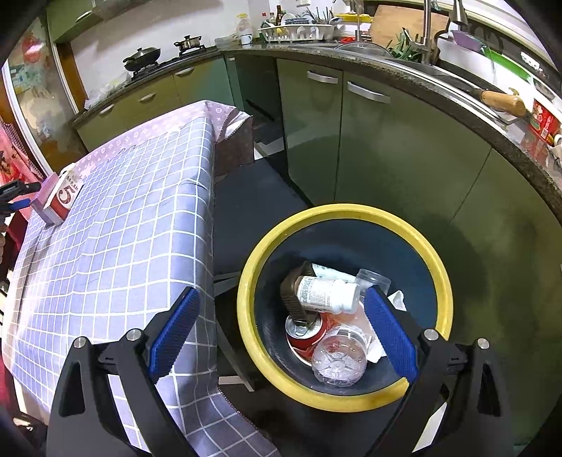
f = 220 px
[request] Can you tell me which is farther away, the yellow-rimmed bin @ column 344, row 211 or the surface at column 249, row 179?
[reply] the surface at column 249, row 179
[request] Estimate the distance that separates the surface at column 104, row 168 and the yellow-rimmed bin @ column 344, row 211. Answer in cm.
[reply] 47.8 centimetres
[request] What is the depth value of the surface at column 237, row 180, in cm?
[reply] 132.7 centimetres
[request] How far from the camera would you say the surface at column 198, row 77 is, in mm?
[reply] 1210 millimetres
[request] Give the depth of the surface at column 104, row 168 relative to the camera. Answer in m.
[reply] 0.341 metres
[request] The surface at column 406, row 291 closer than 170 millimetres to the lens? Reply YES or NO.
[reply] NO
